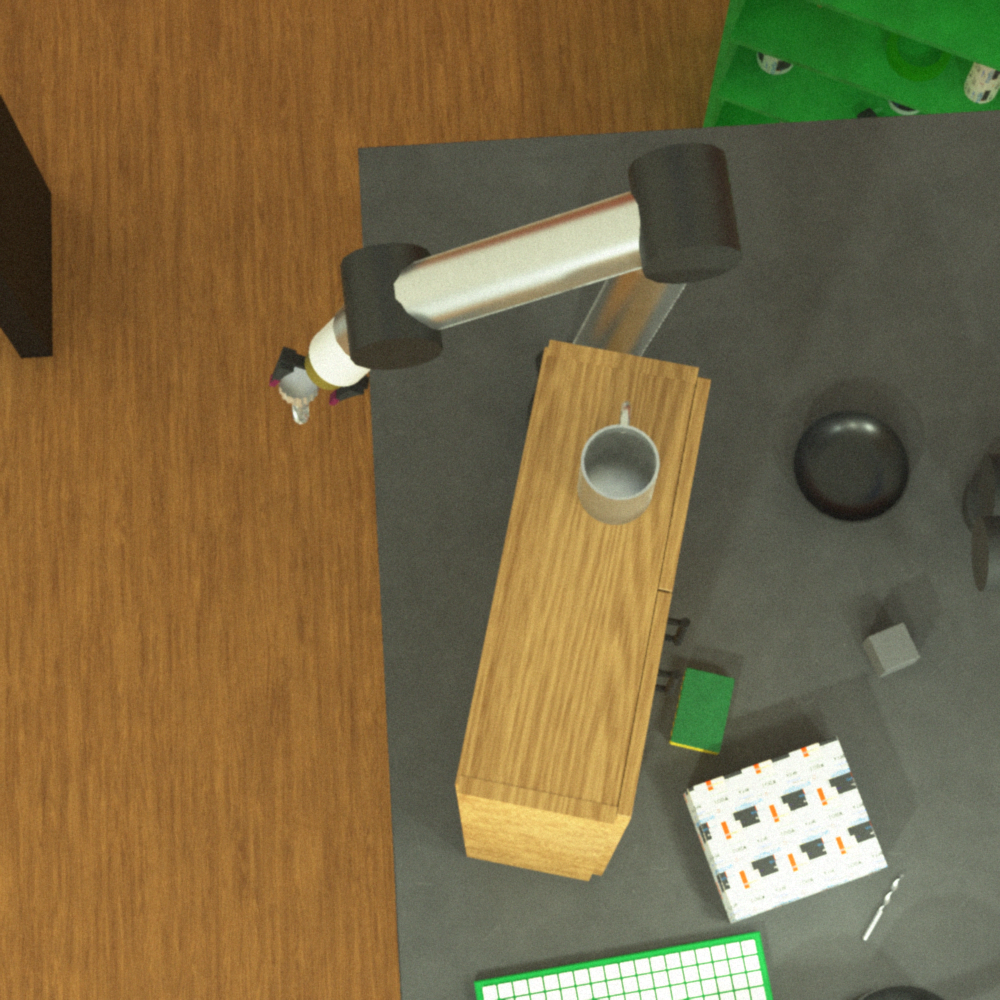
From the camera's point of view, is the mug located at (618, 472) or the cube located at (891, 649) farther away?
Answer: the cube
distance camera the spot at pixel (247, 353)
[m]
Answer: roughly 3.73 m
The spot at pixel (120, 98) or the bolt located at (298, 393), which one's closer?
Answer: the bolt located at (298, 393)
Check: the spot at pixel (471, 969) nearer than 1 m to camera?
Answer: nope
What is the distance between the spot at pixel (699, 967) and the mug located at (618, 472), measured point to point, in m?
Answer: roughly 0.77 m
